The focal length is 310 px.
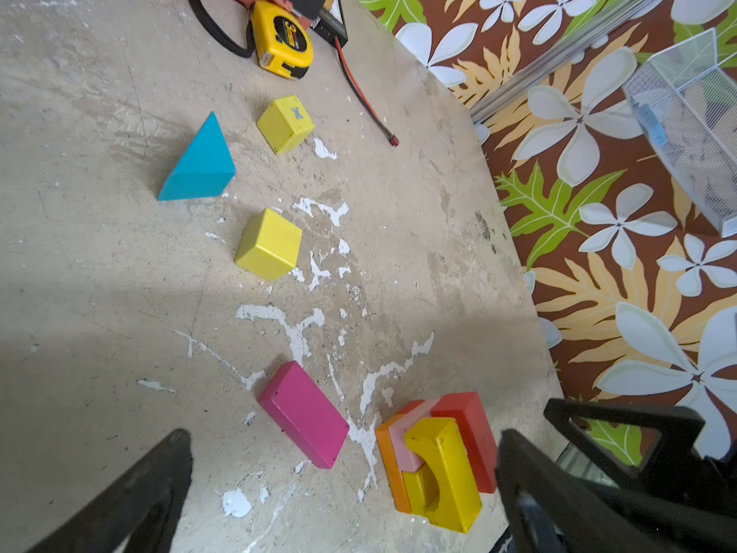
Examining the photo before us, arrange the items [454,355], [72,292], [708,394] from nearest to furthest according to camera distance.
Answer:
[72,292] → [454,355] → [708,394]

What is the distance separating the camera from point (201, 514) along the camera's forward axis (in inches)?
5.81

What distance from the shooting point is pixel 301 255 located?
246mm

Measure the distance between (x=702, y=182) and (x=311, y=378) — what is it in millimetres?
684

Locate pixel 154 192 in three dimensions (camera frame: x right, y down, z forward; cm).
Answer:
(-12.8, -4.7, 17.5)

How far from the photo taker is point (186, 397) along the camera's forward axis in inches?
6.18

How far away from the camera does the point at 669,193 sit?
61.1cm

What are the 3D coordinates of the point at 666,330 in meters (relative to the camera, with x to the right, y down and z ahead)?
(0.529, 0.090, 0.600)

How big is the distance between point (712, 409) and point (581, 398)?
176 millimetres

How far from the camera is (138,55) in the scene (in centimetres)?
19.1

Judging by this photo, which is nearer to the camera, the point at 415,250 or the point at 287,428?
the point at 287,428

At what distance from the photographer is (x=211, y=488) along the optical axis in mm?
154

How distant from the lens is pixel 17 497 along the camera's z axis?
0.106 metres

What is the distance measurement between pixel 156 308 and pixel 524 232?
78.6cm

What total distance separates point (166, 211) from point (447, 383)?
303 millimetres

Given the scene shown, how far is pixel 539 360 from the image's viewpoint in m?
0.592

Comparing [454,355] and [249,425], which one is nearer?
[249,425]
